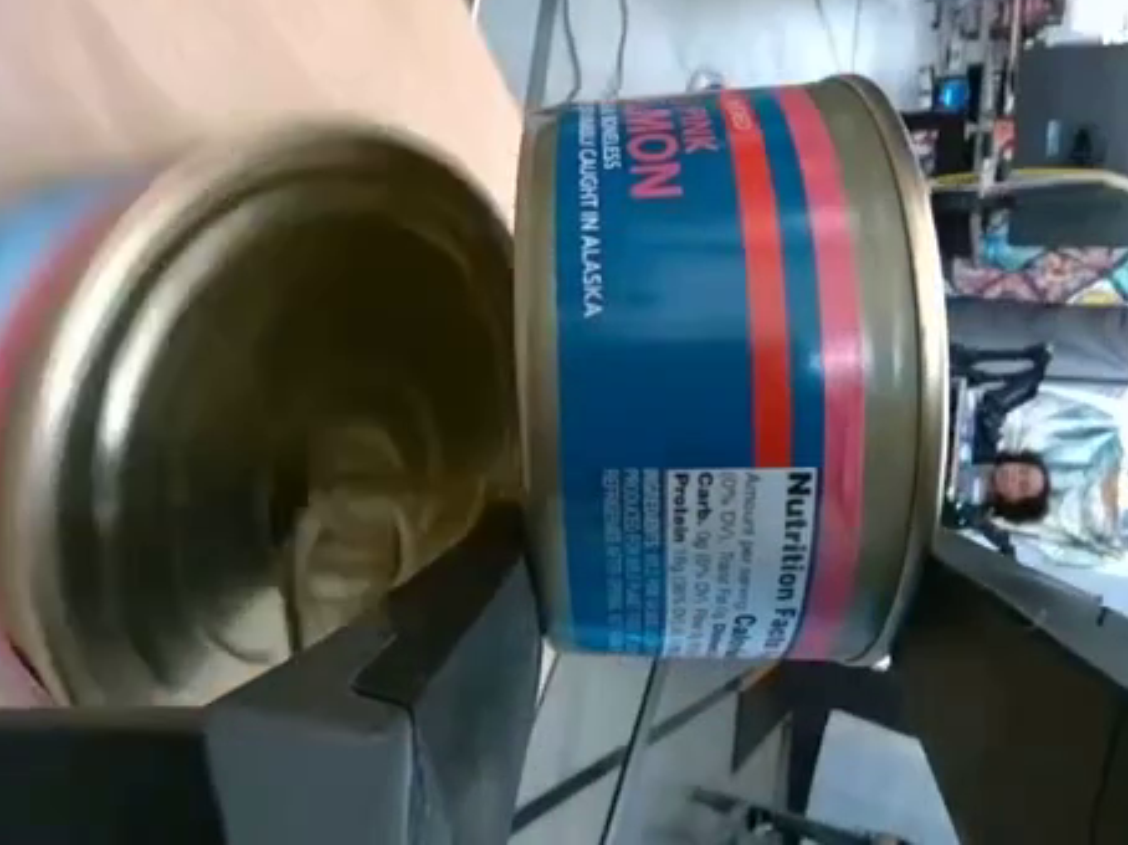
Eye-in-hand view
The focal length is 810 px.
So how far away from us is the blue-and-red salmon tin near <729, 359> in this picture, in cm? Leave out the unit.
8.5
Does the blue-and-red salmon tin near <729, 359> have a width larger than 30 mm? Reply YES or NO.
YES.
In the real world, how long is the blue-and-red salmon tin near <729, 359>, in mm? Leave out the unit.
69
